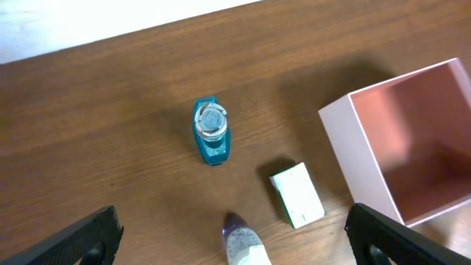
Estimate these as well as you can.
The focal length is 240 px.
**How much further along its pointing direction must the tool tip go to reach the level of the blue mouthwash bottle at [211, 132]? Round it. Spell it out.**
five inches

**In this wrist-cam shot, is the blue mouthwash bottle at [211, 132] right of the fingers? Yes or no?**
no

